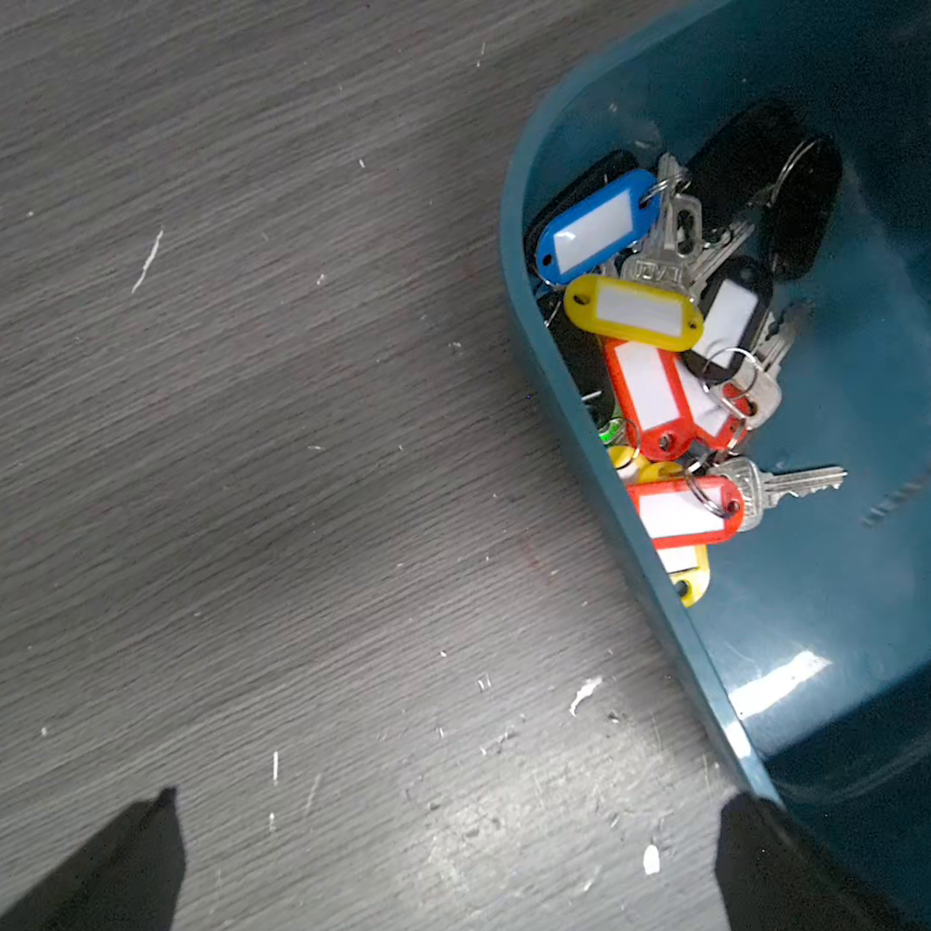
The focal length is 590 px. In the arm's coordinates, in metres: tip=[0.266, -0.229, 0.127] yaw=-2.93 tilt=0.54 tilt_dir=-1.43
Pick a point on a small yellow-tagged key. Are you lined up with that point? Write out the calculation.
Small yellow-tagged key: pixel (630, 311)
Going straight down, the gripper lands at: (421, 682)
Gap right in the picture ≈ 0.071 m
Gap up in the picture ≈ 0.119 m
Picture right, in the arm's axes = (cos(yaw), sin(yaw)) = (cos(-2.93), sin(-2.93)) = (-0.978, -0.210)
Picture up, in the arm's axes = (-sin(yaw), cos(yaw)) = (0.210, -0.978)
Move = gap right × picture right + gap up × picture up = 0.071 × (-0.978, -0.210) + 0.119 × (0.210, -0.978) = (-0.044, -0.131) m
New position = tip + move = (0.266, -0.229) + (-0.044, -0.131) = (0.222, -0.360) m
Length of the move = √((-0.044)² + (-0.131)²) = 0.138 m
Lined up (within 0.02 m)? 0.138 ≥ 0.02, so no
